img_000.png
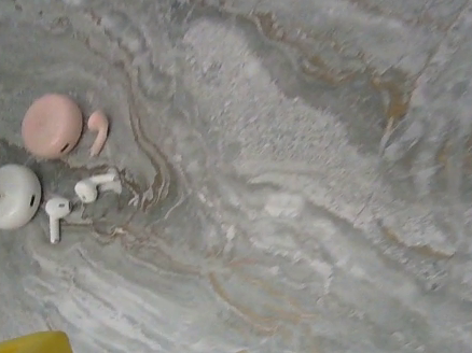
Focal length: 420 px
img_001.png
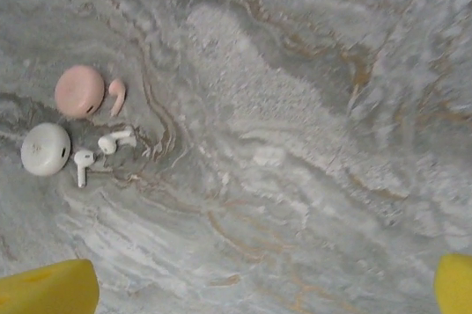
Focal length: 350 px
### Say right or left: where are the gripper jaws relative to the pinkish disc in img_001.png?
Right.

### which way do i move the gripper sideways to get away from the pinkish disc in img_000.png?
Right.

